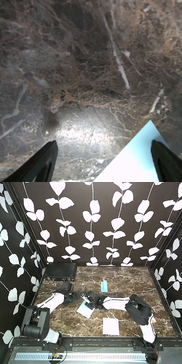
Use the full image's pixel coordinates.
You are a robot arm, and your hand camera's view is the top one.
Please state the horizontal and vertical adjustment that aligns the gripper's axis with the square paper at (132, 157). right: 4.2 cm, down: 7.2 cm
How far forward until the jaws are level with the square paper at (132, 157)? 3.2 cm
